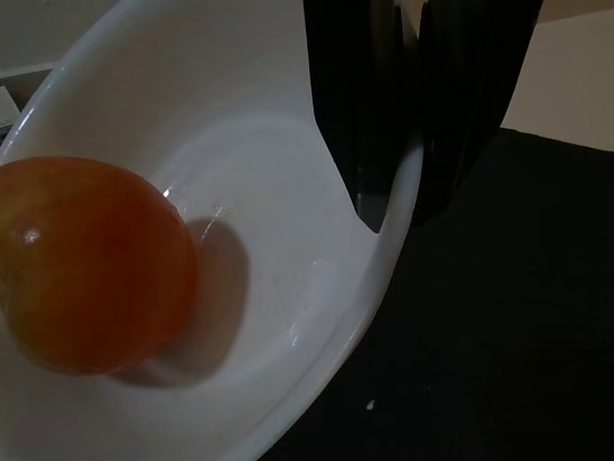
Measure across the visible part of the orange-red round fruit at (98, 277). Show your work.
Real span ≈ 6.0 cm
Endpoints: (98, 163), (98, 372)
Span in the image = 372 − 163 = 209 px
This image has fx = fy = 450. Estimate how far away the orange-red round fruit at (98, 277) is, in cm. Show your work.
Depth = focal length × real span / span in the image = 450 × 6.0 / 209 = 12.9 cm
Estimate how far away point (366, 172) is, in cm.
7.6
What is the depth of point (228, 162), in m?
0.163
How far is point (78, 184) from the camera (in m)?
0.121
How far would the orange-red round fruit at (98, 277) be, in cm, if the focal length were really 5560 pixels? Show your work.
Depth = focal length × real span / span in the image = 5560 × 6.0 / 209 = 159.6 cm
